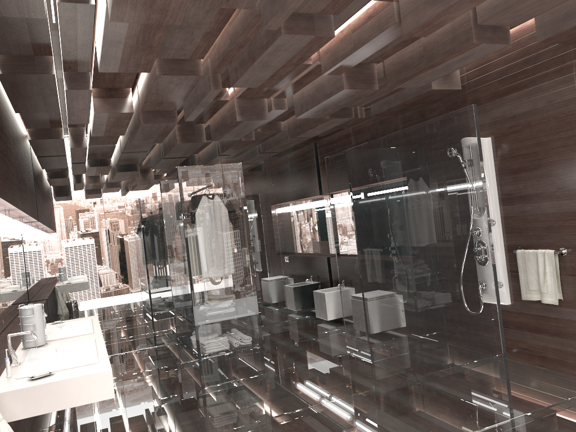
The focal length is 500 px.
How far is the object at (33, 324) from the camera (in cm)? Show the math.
Edges: (30, 303), (35, 347)
True size ≈ 26.7 cm
Size in the image = √((35 − 30)² + (347 − 303)²) = 44 px
Distance = focal length × true size ÷ size in the image = 500 × 26.7 ÷ 44 = 303.4 cm
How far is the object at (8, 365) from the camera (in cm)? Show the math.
Edges: (6, 348), (9, 377)
True size ≈ 13.7 cm
Size in the image = √((9 − 6)² + (377 − 348)²) = 29 px
Distance = focal length × true size ÷ size in the image = 500 × 13.7 ÷ 29 = 236.2 cm
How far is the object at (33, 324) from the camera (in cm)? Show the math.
Edges: (30, 303), (36, 347)
True size ≈ 26.6 cm
Size in the image = √((36 − 30)² + (347 − 303)²) = 44 px
Distance = focal length × true size ÷ size in the image = 500 × 26.6 ÷ 44 = 302.3 cm
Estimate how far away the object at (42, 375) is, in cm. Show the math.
Edges: (28, 379), (53, 372)
True size ≈ 12.0 cm
Size in the image = √((53 − 28)² + (379 − 372)²) = 26 px
Distance = focal length × true size ÷ size in the image = 500 × 12.0 ÷ 26 = 230.8 cm
